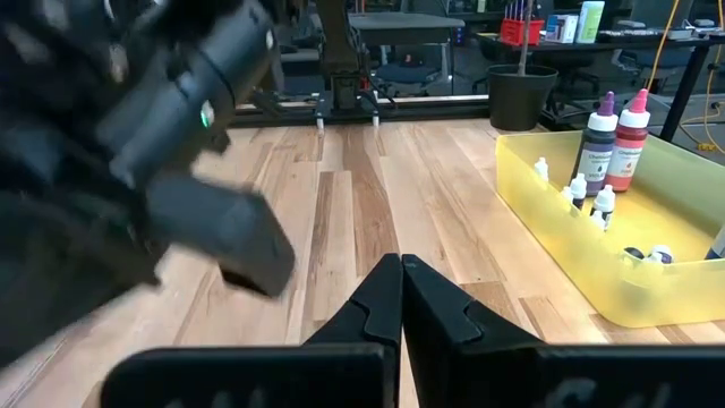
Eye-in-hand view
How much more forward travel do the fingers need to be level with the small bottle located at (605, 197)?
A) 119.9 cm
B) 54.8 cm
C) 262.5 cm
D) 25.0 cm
D) 25.0 cm
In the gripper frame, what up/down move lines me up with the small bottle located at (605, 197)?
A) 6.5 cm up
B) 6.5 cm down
B) 6.5 cm down
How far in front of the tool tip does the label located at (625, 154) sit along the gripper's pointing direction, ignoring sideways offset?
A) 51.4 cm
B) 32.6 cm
B) 32.6 cm
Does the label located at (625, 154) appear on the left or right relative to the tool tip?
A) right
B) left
A) right
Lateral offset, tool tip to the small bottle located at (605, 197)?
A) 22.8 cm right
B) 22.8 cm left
A) 22.8 cm right
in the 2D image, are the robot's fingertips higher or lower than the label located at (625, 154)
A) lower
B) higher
A) lower
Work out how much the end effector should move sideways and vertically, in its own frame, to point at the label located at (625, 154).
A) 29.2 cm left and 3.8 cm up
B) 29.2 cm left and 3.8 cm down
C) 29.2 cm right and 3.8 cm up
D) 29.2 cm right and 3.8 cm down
D) 29.2 cm right and 3.8 cm down
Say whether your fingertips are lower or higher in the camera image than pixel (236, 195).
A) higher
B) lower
B) lower
